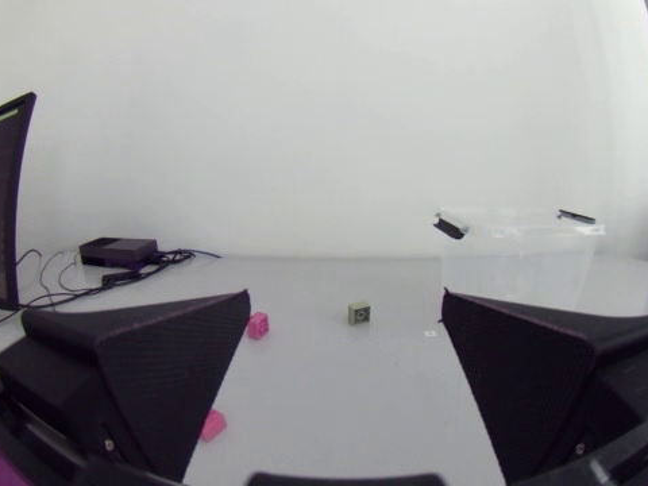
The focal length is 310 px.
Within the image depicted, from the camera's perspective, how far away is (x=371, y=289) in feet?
2.02

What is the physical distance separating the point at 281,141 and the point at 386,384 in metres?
0.62

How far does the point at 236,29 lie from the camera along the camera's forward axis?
0.67 metres

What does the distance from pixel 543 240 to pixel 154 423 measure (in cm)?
42.8

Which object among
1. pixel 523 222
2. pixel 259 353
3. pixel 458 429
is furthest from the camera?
pixel 523 222

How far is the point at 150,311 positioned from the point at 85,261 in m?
0.93

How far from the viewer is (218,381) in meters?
0.08

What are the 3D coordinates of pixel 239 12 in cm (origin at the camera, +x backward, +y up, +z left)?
(-65.6, 63.5, 25.1)

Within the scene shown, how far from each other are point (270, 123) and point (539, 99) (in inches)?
31.05

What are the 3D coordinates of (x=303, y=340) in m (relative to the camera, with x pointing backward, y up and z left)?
(-0.439, -0.146, 0.032)

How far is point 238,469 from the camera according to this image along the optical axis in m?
0.21

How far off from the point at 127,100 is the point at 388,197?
843 mm

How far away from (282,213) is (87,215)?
2.369 ft

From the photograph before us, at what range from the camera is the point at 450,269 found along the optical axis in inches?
16.97

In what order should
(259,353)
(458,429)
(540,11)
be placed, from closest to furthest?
1. (458,429)
2. (259,353)
3. (540,11)

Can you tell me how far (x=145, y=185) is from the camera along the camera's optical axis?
795 millimetres

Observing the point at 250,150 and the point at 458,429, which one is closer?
the point at 458,429

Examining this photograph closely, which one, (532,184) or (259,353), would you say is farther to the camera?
(532,184)

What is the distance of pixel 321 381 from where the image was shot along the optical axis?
13.69 inches

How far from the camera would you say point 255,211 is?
79.9 cm

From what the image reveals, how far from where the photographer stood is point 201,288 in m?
0.62

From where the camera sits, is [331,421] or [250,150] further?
[250,150]

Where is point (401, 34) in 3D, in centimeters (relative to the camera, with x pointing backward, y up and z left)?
(-65.5, 55.1, -19.9)
